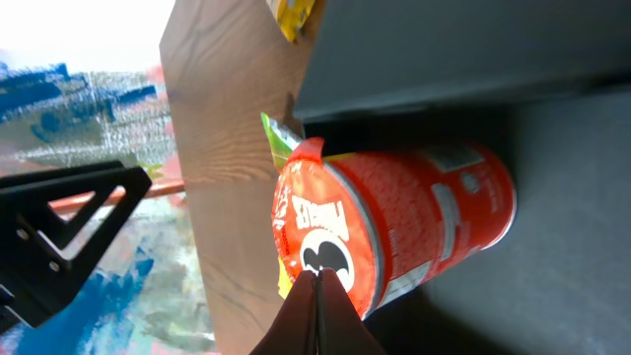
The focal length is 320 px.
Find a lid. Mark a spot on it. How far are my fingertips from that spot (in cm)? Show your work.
Where the fingertips would meet: pixel (311, 293), depth ≈ 9.5 cm
Lid: pixel (320, 221), depth ≈ 12.8 cm
Ahead = object depth - fingertip depth = 12.8 - 9.5 = 3.3 cm
Right of the fingertips ≈ 0.4 cm
Down from the fingertips ≈ -1.7 cm
Straight-line distance = √(ahead² + right² + down²) = √(3.3² + 0.4² + (-1.7)²) = 3.7 cm
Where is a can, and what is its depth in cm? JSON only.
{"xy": [385, 216], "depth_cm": 11.1}
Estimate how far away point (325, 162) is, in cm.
12.0
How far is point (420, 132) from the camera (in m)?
0.198
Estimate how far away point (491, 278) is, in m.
0.178
